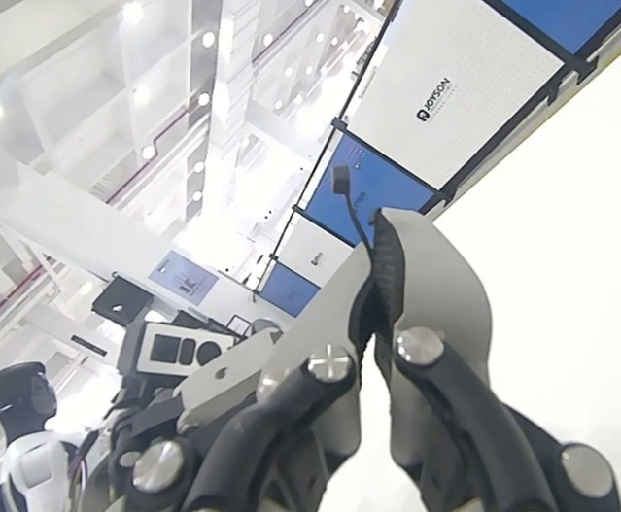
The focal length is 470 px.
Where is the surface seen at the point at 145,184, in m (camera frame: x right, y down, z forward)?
(-2.789, -1.315, 8.349)

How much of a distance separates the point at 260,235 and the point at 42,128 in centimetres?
357.7

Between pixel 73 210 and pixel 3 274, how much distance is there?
323.2cm

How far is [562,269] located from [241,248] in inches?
318.50

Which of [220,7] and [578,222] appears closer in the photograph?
[578,222]

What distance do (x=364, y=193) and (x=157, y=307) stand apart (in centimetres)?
331.3

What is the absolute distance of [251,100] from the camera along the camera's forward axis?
27.463 ft

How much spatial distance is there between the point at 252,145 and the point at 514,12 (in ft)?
22.20

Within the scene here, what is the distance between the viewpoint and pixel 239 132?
847.7 centimetres

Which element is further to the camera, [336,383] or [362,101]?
[362,101]

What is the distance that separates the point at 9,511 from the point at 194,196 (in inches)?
294.74

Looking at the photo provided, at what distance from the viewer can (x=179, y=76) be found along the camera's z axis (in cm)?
798.5

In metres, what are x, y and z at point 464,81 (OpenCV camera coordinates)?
(0.933, -1.040, 2.433)

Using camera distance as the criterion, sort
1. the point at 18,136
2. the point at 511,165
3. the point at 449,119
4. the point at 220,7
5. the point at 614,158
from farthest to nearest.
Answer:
the point at 220,7, the point at 18,136, the point at 449,119, the point at 511,165, the point at 614,158

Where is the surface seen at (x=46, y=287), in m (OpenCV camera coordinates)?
(-4.440, 0.513, 8.473)

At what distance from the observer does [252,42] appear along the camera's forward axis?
823.3 centimetres

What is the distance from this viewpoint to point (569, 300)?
261 millimetres

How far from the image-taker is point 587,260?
0.873 feet

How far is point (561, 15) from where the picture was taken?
193.7 cm

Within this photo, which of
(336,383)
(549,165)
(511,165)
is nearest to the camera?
(336,383)

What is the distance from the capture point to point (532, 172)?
1.430 feet

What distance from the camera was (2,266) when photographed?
8.30m

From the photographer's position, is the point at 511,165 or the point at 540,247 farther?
the point at 511,165
